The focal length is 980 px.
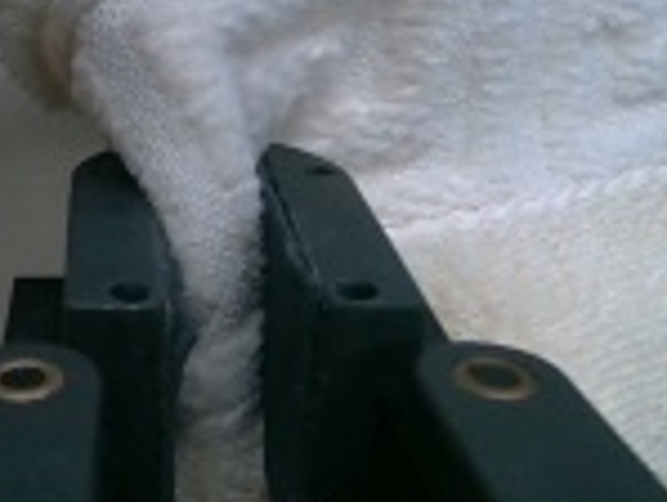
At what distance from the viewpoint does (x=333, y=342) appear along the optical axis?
80 mm

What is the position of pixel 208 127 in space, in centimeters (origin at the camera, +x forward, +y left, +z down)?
(9.4, 1.2, -1.2)

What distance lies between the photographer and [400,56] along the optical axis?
0.379ft

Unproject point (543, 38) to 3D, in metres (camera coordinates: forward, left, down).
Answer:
(0.128, -0.025, -0.027)

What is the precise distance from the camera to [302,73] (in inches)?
4.25

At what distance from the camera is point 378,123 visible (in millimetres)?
116

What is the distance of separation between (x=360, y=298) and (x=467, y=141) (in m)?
0.05

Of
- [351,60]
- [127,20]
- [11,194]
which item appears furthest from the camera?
[11,194]

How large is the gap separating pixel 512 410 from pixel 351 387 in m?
0.01

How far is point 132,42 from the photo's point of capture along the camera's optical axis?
9.0 centimetres

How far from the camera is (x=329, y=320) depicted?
0.08m

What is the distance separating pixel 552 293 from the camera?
12.2 centimetres

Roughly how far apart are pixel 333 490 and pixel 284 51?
1.79 inches

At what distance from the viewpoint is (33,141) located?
0.24 m

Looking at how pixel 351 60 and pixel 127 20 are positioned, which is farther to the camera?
pixel 351 60

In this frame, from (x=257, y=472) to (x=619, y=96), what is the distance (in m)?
0.07
